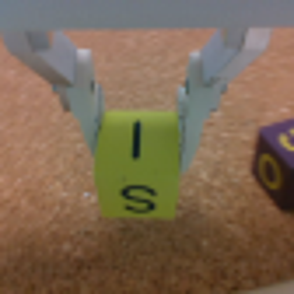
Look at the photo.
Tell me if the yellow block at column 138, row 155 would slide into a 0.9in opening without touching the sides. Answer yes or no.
No
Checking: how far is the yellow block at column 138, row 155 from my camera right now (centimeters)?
It's about 16.1cm away.
